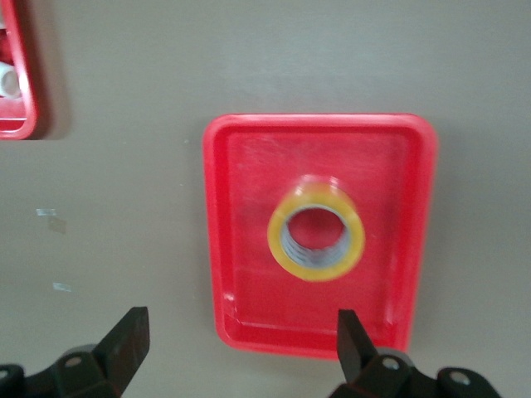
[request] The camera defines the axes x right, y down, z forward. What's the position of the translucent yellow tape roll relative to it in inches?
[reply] (2.9, 3.0, 15.4)
